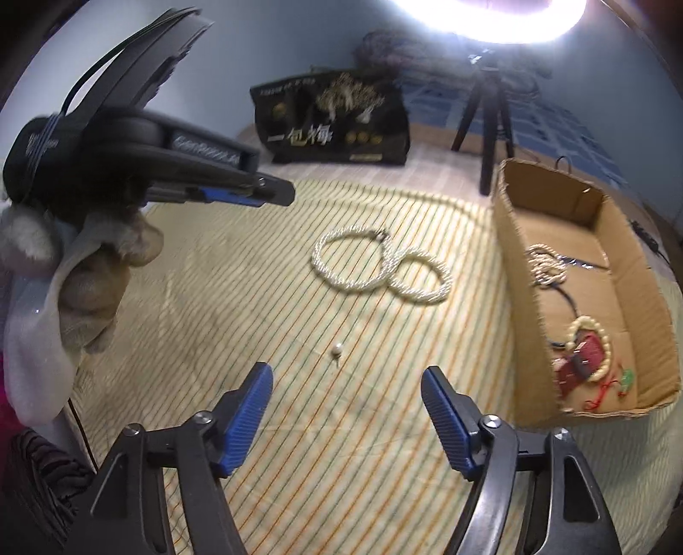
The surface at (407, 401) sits 0.169 m from the camera.
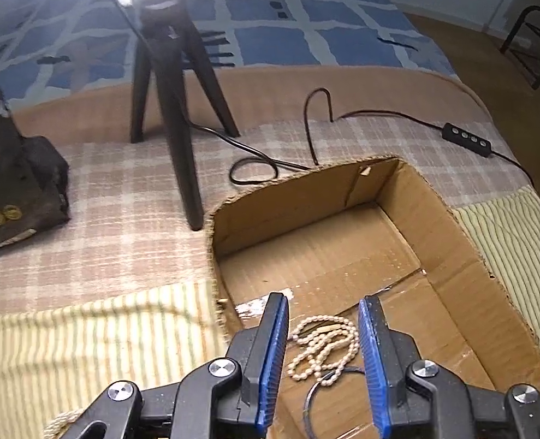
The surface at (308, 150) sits 0.332 m from the camera.
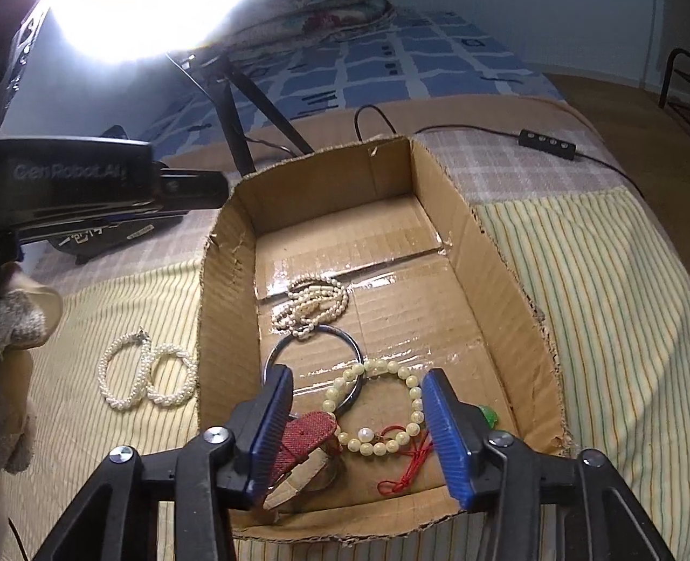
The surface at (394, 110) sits 0.418 m from the camera.
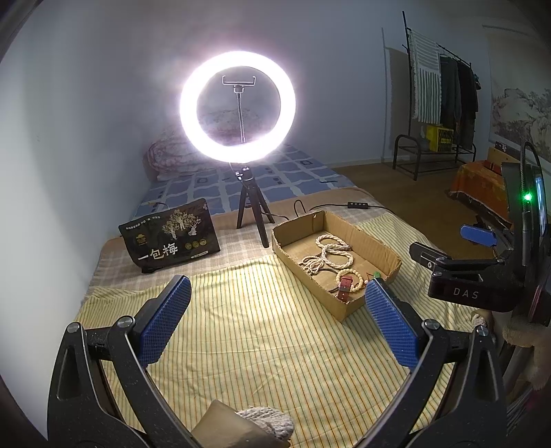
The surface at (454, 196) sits 1.309 m from the camera.
